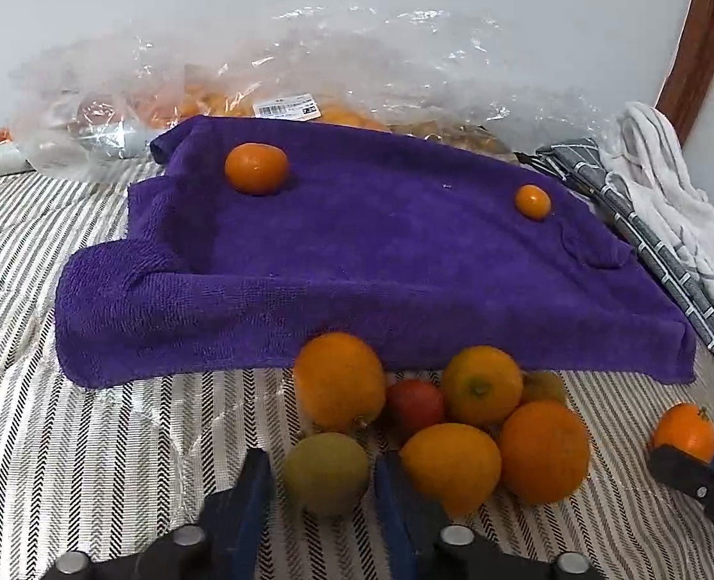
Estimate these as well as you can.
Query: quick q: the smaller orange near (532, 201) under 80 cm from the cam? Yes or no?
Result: Yes
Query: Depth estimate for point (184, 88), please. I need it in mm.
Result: 291 mm, roughly.
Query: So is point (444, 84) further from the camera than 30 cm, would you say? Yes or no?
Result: Yes
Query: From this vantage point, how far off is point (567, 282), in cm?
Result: The depth is 25.6 cm.
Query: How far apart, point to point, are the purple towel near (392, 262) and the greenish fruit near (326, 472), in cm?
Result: I'd say 13.7 cm.
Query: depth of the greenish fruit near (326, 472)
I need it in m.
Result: Its depth is about 0.100 m.
